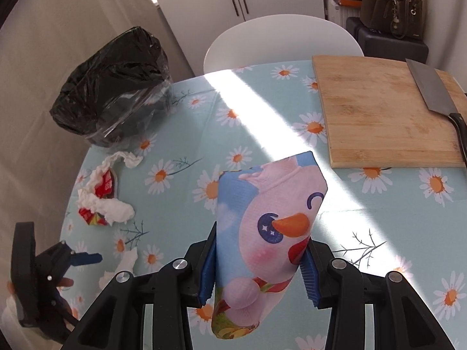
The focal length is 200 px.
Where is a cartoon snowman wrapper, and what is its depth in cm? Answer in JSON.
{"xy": [270, 227], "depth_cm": 8.9}
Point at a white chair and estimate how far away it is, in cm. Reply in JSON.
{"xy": [283, 44], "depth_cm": 38.7}
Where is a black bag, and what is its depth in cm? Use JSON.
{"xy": [115, 105], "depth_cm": 24.0}
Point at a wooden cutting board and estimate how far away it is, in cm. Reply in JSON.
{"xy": [386, 115], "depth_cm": 23.1}
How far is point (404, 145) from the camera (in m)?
0.20
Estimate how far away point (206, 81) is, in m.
0.39
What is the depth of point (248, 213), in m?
0.09
